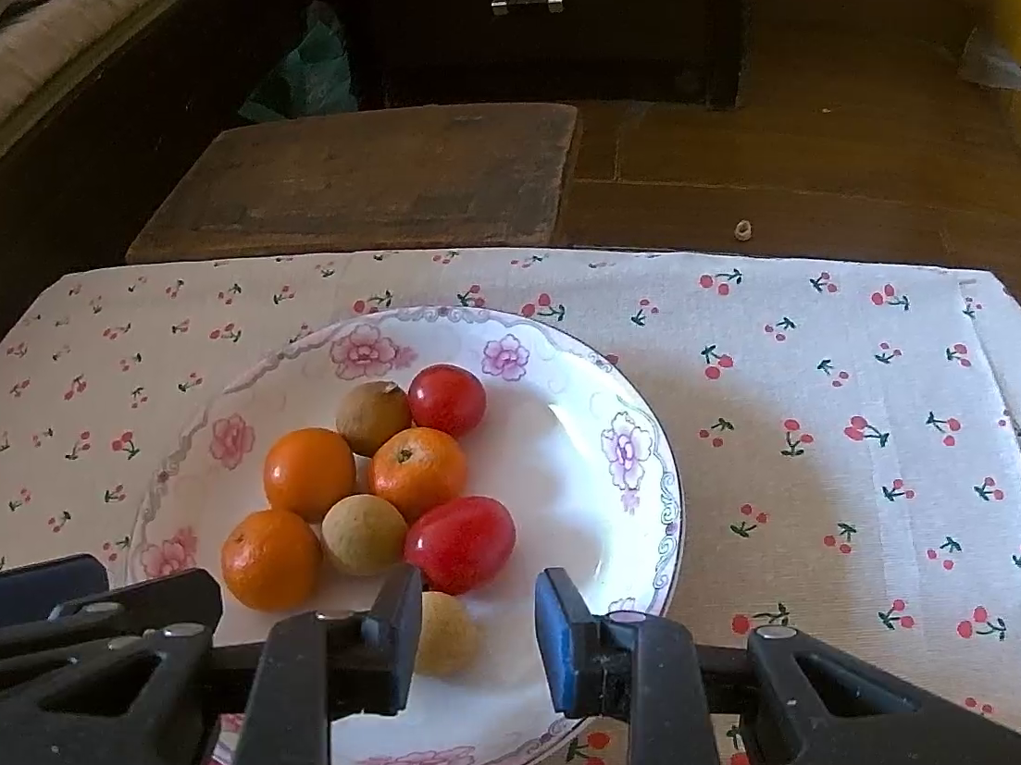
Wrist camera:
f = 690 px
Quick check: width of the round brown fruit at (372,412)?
2.7 cm
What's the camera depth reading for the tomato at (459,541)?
20.7 cm
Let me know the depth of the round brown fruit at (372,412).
24.6 cm
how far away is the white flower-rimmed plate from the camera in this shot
24.3 cm
